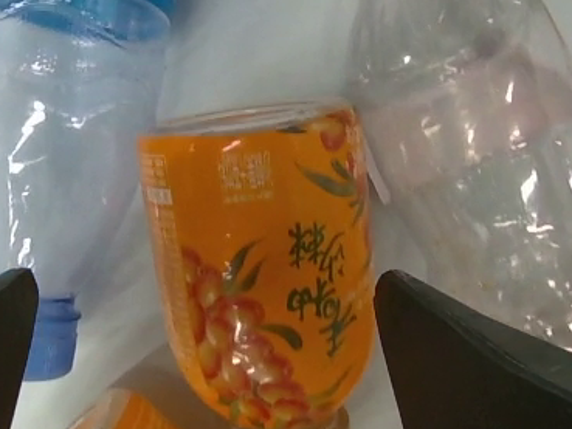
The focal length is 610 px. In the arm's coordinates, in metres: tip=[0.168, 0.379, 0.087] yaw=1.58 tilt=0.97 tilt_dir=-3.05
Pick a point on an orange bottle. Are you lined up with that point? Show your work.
Orange bottle: pixel (254, 194)
Where the gripper would land, going straight down: (206, 282)
Error right in the image ≈ 0.013 m
Error up in the image ≈ 0.021 m
Image right, in the arm's axes = (cos(yaw), sin(yaw)) = (cos(1.58), sin(1.58)) = (-0.009, 1.000)
Image up, in the arm's axes = (-sin(yaw), cos(yaw)) = (-1.000, -0.009)
Move = error right × image right + error up × image up = 0.013 × (-0.009, 1.000) + 0.021 × (-1.000, -0.009) = (-0.021, 0.013) m
Target = tip + move = (0.168, 0.379) + (-0.021, 0.013) = (0.147, 0.392) m
Distance to move = √((-0.021)² + 0.013²) = 0.025 m
Lined up (within 0.02 m)? 0.025 ≥ 0.02, so no
